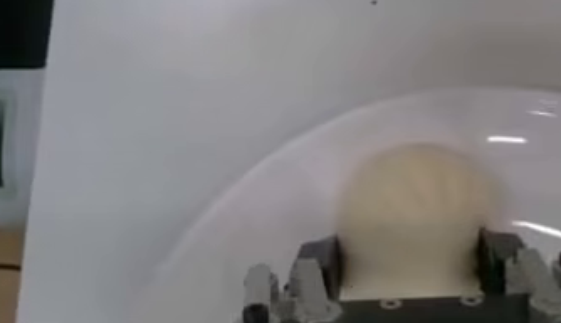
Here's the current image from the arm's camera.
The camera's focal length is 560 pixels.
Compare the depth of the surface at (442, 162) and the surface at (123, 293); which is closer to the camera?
The surface at (442, 162), I think.
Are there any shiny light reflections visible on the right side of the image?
Yes, there are.
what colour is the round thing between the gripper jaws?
Cream / pale beige
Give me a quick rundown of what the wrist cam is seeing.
A gripper at the bottom edge has its two jaws on either side of a rounded, bun-like item. The item is over a shiny round dish, which sits on a plain flat surface. A dark patch and a bit of brown show along the left edge.
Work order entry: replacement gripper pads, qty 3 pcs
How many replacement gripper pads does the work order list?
The work order lists 3 pcs.
